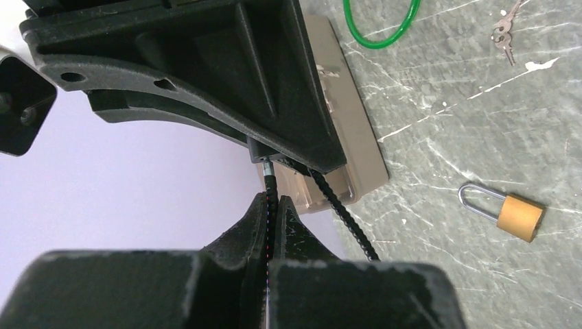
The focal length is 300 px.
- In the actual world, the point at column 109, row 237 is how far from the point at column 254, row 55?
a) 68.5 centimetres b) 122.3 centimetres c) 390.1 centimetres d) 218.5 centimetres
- a)
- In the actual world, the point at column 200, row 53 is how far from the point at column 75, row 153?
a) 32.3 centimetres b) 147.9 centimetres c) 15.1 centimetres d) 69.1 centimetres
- d)
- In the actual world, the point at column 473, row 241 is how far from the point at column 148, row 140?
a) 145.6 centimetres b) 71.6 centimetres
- b)
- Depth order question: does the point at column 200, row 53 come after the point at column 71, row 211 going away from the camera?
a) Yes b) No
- b)
